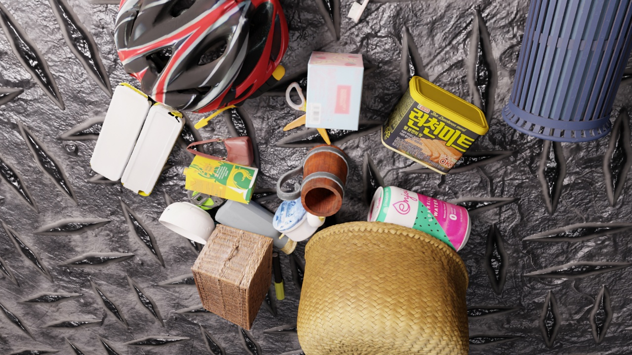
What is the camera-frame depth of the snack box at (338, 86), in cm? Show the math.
Edges: (334, 52), (334, 129)
Physical size across the view ≈ 11.3 cm
Size in the image = 129 - 52 = 77 px
Focal length ≈ 450 px
Distance = focal length · physical size / size in the image = 450 · 11.3 / 77 = 66.0 cm
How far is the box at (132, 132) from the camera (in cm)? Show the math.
Edges: (150, 98), (110, 180)
Physical size across the view ≈ 16.5 cm
Size in the image = √((150 - 110)² + (180 - 98)²) = 91 px
Distance = focal length · physical size / size in the image = 450 · 16.5 / 91 = 81.6 cm
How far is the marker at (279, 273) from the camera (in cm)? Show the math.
Edges: (275, 252), (280, 300)
Physical size across the view ≈ 10.4 cm
Size in the image = √((280 - 275)² + (300 - 252)²) = 48 px
Distance = focal length · physical size / size in the image = 450 · 10.4 / 48 = 97.5 cm
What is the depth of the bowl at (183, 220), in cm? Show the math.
Edges: (165, 208), (212, 232)
Physical size across the view ≈ 10.1 cm
Size in the image = √((212 - 165)² + (232 - 208)²) = 53 px
Distance = focal length · physical size / size in the image = 450 · 10.1 / 53 = 85.8 cm
